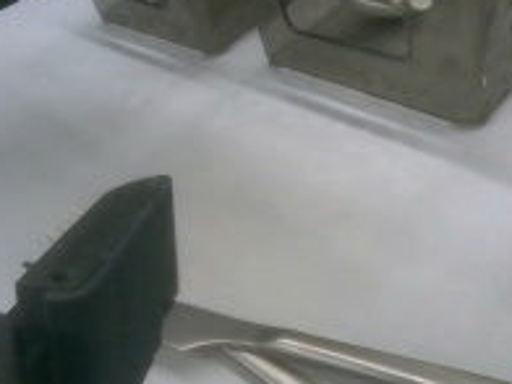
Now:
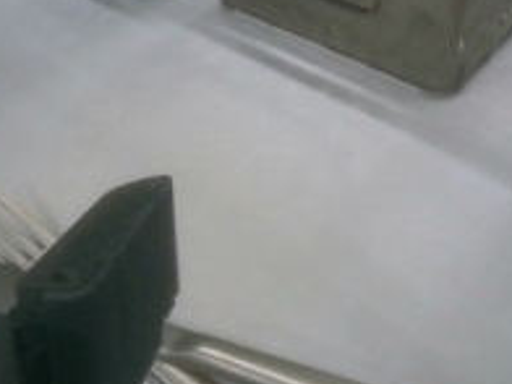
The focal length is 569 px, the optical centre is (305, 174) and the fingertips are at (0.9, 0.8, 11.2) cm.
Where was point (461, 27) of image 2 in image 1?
[483, 67]
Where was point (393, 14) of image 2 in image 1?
[424, 60]
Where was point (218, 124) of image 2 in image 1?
[273, 160]
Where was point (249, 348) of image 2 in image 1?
[323, 337]
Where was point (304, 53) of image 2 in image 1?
[346, 99]
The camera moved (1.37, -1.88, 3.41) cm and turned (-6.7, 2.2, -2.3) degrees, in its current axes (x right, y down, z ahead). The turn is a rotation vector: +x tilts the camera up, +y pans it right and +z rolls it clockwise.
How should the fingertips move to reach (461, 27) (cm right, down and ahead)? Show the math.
Match in image 1: (483, 67)
Lens distortion: small
With the camera's turn undone = (483, 67) rotated by (6.7, -2.2, 2.3) degrees = (470, 5)
Disparity in y = 5 − 27 = -22 px
Pixels from centre = 5 − 174 = -169 px
Depth = (focal length × move down − pixels from centre × move ahead) ÷ disparity = (569 × (-1.88) − (-169) × 3.41) ÷ (-22) = (-1069.72 − (-576.29)) ÷ (-22) = -493.43 ÷ (-22) = 22.4 cm
Right of the camera = (x − centre x) × depth ÷ focal length = (461 − 305) × 22.4 ÷ 569 = 6.1 cm
Down from the camera = (y − centre y) × depth ÷ focal length = (27 − 174) × 22.4 ÷ 569 = -5.8 cm
Offset = (right, down, depth) − fingertips = (6.1, -5.8, 22.4) − (0.9, 0.8, 11.2) = (5.2, -6.6, 11.2) cm
Is that point where the fingertips would close? no
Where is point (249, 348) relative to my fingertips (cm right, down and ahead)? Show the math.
Match in image 1: (323, 337)
Lens distortion: small
With the camera's turn undone = (323, 337) rotated by (6.7, -2.2, 2.3) degrees = (296, 267)
Disparity in y = 267 − 348 = -81 px
Pixels from centre = 267 − 174 = 93 px
Depth = (focal length × move down − pixels from centre × move ahead) ÷ disparity = (569 × (-1.88) − 93 × 3.41) ÷ (-81) = (-1069.72 − 317.13) ÷ (-81) = -1386.85 ÷ (-81) = 17.1 cm
Right of the camera = (x − centre x) × depth ÷ focal length = (249 − 305) × 17.1 ÷ 569 = -1.7 cm
Down from the camera = (y − centre y) × depth ÷ focal length = (348 − 174) × 17.1 ÷ 569 = 5.2 cm
Offset = (right, down, depth) − fingertips = (-1.7, 5.2, 17.1) − (0.9, 0.8, 11.2) = (-2.6, 4.4, 5.9) cm
Is that point where the fingertips would close? no
